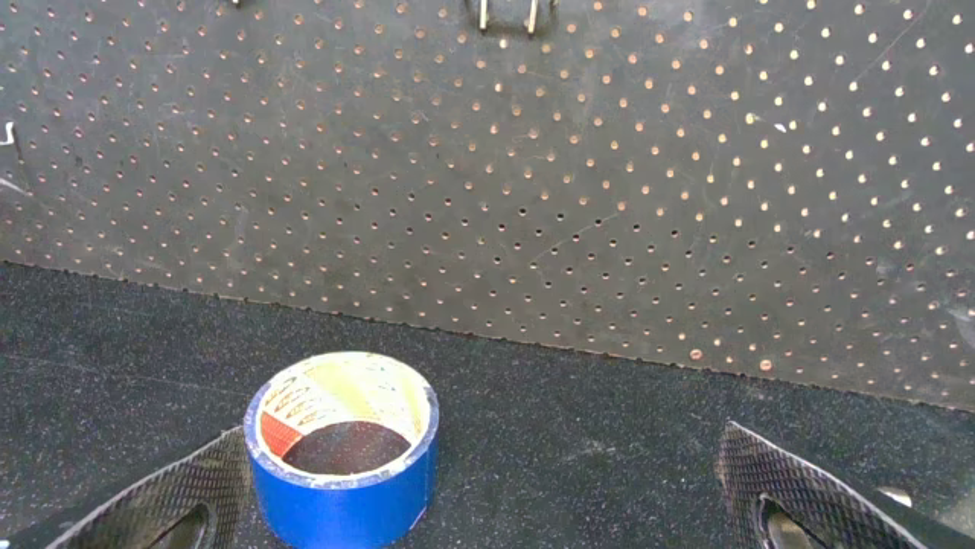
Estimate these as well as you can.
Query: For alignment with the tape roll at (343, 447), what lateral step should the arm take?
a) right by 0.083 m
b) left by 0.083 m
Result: b
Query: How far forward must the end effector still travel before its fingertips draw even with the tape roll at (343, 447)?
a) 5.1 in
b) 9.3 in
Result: a
